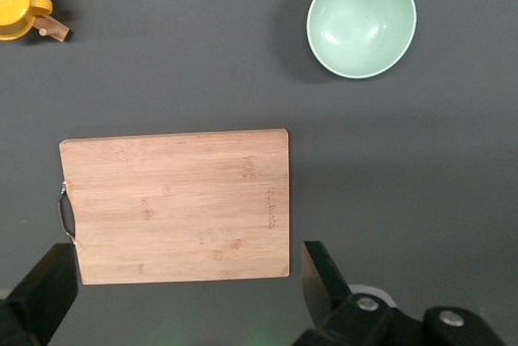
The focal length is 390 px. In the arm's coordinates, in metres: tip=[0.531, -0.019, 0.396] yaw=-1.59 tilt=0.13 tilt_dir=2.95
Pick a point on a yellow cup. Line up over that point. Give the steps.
Yellow cup: pixel (3, 9)
Spot straight below the gripper: (213, 102)
Error right in the image ≈ -0.228 m
Error up in the image ≈ 0.127 m
Image right, in the arm's axes = (cos(yaw), sin(yaw)) = (cos(-1.59), sin(-1.59)) = (-0.019, -1.000)
Image up, in the arm's axes = (-sin(yaw), cos(yaw)) = (1.000, -0.019)
Move = error right × image right + error up × image up = -0.228 × (-0.019, -1.000) + 0.127 × (1.000, -0.019) = (0.131, 0.226) m
New position = tip + move = (0.531, -0.019) + (0.131, 0.226) = (0.662, 0.207) m
Distance to move = √(0.131² + 0.226²) = 0.261 m
Lined up to begin with (within 0.02 m)? 0.261 ≥ 0.02, so no
